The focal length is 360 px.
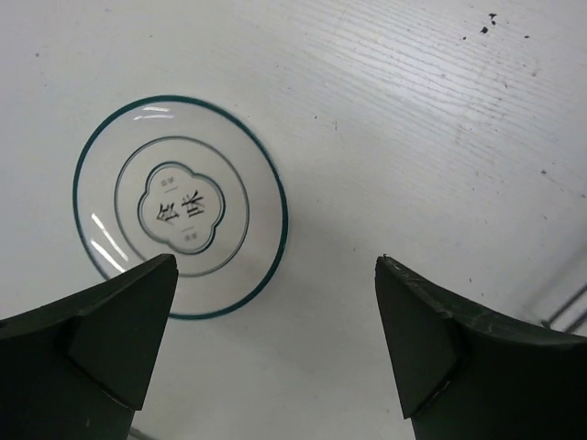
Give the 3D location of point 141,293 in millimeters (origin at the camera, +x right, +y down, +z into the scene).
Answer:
(-47, 23, 115)

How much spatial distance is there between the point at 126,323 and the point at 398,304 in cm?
8.5

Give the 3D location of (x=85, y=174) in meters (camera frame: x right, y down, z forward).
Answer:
(-0.173, -0.042, 0.307)

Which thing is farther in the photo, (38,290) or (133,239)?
(38,290)

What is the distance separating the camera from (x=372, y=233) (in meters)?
0.28

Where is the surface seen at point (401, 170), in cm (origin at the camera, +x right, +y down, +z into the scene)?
(8.5, -4.0, 26.8)

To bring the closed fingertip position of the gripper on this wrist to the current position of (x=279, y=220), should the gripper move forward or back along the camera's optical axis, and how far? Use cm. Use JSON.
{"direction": "forward", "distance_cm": 13.9}

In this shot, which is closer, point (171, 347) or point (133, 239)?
point (133, 239)

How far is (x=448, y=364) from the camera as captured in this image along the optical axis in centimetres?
8.1

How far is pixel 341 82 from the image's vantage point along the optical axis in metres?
0.26

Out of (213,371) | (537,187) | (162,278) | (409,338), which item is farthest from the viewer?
(213,371)

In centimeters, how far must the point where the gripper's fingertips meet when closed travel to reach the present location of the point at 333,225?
14.3

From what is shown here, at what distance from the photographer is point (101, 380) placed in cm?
9.2

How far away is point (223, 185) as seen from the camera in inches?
11.32

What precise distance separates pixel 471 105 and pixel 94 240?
12.81 inches

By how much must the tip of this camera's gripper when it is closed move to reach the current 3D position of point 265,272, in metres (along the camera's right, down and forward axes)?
(-0.012, 0.024, 0.152)

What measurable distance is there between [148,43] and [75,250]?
0.19 m

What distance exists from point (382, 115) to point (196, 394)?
30.2 cm

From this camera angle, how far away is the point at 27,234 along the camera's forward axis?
33.4cm

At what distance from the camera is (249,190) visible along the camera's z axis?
0.28 meters

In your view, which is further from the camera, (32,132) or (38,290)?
(38,290)

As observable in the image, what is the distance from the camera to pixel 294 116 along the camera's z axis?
0.888 feet

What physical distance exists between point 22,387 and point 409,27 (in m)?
0.28

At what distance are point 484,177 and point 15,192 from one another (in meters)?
0.40

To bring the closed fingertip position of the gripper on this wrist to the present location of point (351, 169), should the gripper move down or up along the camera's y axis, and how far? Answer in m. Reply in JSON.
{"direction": "up", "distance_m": 0.058}

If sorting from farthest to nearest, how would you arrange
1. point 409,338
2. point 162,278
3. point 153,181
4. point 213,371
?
point 213,371 → point 153,181 → point 162,278 → point 409,338

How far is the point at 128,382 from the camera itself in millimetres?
107
